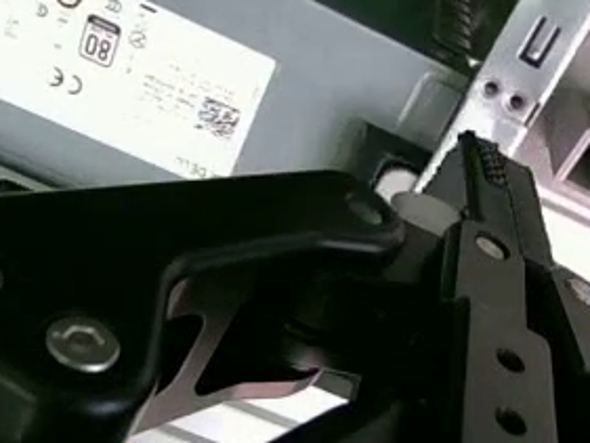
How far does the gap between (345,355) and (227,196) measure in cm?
2.7

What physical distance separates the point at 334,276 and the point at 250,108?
0.387 ft

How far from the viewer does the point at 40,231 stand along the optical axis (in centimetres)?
9.0

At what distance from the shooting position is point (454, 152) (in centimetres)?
16.0

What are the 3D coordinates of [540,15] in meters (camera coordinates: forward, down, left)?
(0.182, -0.046, -0.055)

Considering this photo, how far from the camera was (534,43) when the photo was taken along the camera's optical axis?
0.608 ft

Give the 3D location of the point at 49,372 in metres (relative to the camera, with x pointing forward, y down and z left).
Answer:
(0.075, 0.013, 0.021)

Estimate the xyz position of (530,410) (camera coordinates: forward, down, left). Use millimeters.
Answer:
(85, 20, -25)

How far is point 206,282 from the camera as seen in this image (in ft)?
0.317

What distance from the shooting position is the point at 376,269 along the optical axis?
113mm

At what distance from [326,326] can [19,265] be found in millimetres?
42

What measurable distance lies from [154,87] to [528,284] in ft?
0.422

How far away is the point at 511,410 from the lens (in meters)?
0.084

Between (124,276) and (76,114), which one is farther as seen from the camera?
(76,114)

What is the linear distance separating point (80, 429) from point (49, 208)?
2.8cm

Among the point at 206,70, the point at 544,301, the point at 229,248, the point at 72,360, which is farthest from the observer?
the point at 206,70

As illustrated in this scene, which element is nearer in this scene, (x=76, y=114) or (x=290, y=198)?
(x=290, y=198)

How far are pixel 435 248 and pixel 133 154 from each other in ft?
0.425

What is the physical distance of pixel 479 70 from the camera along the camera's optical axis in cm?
19.4

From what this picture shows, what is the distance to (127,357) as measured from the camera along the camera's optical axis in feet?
0.258

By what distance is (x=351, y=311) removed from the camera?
0.112 meters

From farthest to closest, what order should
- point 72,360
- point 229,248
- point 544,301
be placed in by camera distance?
point 544,301 > point 229,248 > point 72,360

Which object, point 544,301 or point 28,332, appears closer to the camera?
point 28,332
